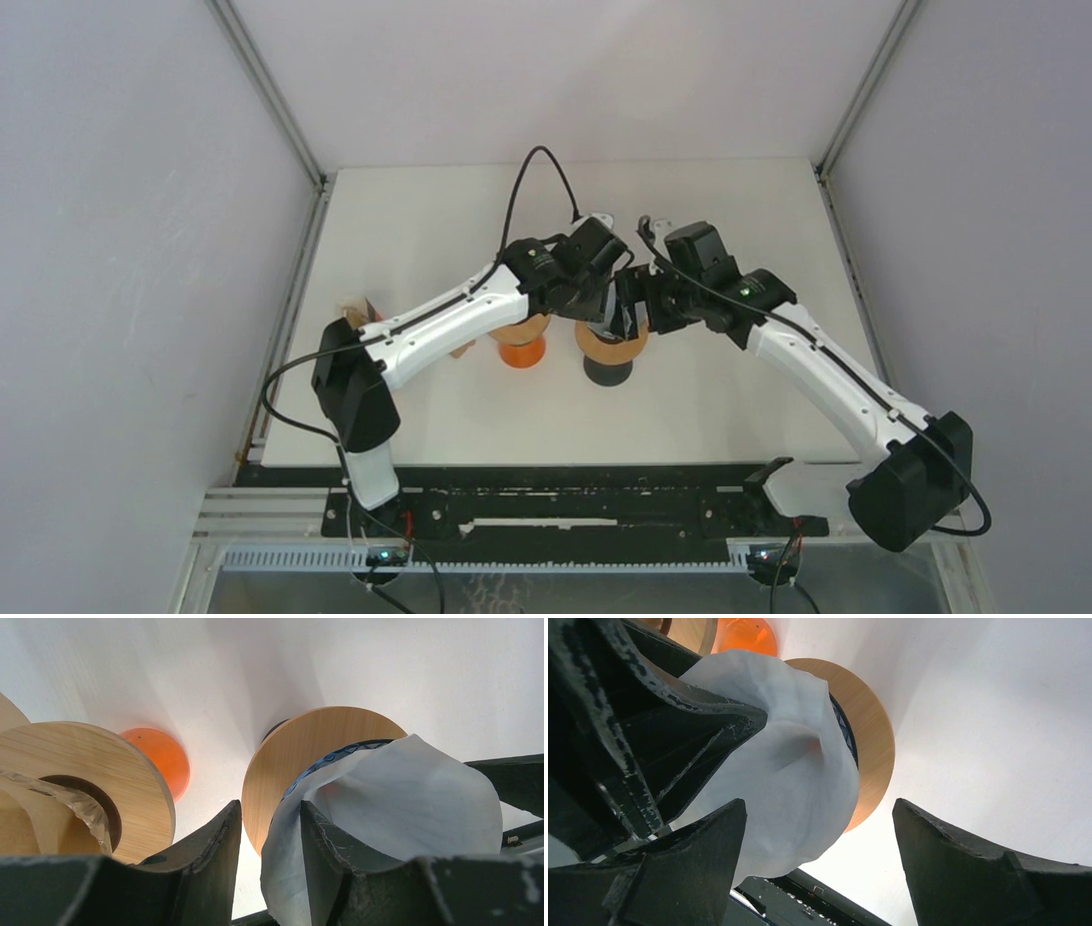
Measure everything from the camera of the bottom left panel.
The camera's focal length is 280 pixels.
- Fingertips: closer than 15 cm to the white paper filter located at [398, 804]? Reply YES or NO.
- YES
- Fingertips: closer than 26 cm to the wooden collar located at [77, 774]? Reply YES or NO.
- YES
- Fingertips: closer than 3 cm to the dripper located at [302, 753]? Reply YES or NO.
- NO
